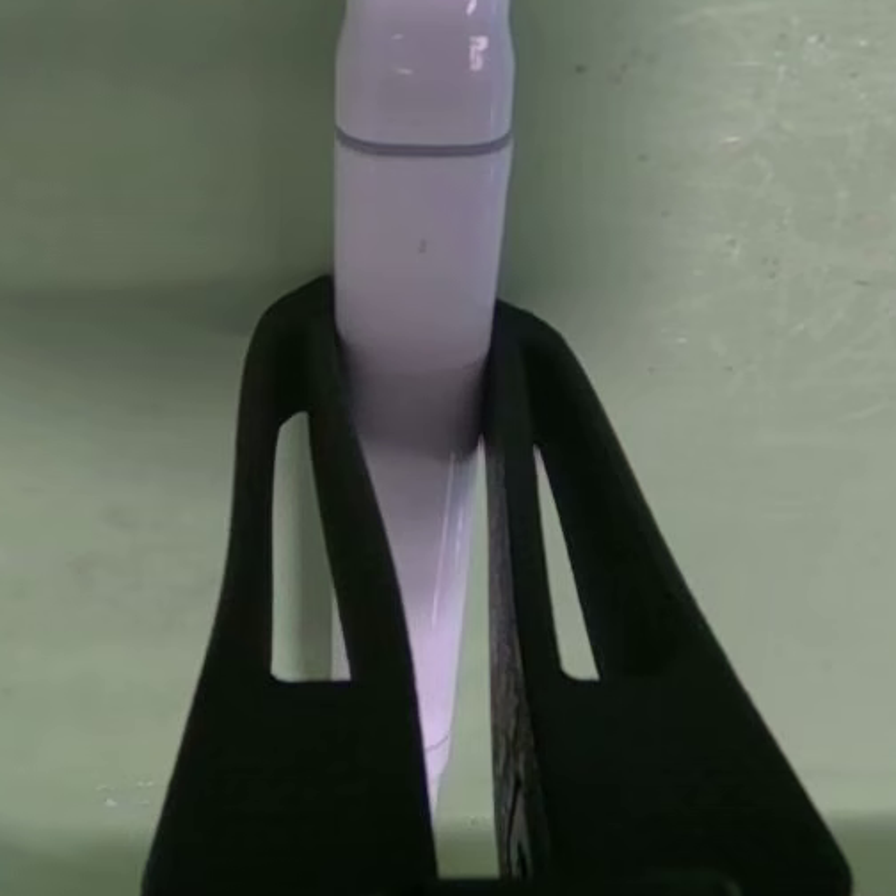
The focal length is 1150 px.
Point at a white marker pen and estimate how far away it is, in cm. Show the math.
Position in the image: (418, 269)
Edges: (334, 254), (498, 261)
Span in the image = √((498 − 334)² + (261 − 254)²) = 164 px
True span ≈ 1.5 cm
Distance = focal length × true span ÷ span in the image = 1150 × 1.5 ÷ 164 = 10.5 cm
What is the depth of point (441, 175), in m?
0.099
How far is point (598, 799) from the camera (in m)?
0.073
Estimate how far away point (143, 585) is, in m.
0.147
